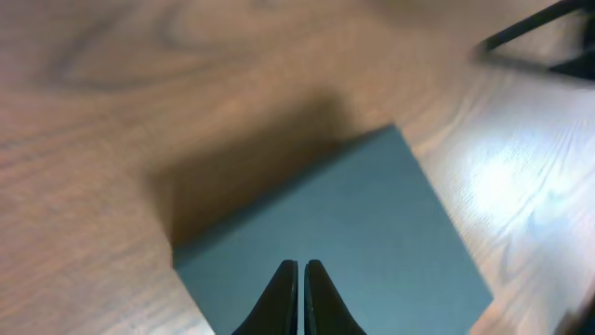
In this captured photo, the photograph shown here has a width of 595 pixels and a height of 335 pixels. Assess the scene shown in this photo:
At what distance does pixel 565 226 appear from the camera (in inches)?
18.81

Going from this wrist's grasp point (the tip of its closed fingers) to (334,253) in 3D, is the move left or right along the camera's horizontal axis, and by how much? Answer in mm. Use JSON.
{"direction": "right", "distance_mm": 26}

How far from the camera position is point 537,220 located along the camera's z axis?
45.2 centimetres

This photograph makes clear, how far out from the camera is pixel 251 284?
194mm

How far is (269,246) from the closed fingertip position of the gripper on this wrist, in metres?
0.110

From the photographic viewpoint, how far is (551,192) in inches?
18.60

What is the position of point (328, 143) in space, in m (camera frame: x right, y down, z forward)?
(0.031, -0.026, 0.325)

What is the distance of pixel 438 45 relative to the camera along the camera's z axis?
15.99 inches

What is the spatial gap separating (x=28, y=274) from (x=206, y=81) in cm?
20.4

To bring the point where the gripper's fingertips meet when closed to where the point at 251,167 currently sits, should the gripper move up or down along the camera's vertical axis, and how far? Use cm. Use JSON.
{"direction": "up", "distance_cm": 3.5}

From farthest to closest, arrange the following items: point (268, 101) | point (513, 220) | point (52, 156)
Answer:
point (513, 220), point (268, 101), point (52, 156)

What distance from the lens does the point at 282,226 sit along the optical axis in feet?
0.678

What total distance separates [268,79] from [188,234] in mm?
167

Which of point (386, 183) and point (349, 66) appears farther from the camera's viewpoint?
point (349, 66)

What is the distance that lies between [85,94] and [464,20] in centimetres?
47.8

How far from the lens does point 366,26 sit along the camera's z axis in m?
0.362

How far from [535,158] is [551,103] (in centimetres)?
11.1

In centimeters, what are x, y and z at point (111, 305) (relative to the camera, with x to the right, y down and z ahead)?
(-14.9, 10.8, 23.6)

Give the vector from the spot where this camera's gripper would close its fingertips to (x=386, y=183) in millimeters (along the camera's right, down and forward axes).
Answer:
(70, -21, 148)

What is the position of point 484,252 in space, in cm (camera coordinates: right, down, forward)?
(24.7, 11.3, 40.0)

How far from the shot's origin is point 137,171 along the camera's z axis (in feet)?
0.828

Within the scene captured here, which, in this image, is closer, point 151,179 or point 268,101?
point 151,179

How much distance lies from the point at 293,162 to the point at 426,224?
0.447 ft

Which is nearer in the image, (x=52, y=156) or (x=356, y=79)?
(x=52, y=156)

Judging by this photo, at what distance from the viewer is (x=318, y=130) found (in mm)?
322

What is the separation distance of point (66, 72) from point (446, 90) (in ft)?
1.372

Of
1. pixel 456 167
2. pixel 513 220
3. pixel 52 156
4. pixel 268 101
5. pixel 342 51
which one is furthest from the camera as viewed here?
pixel 513 220
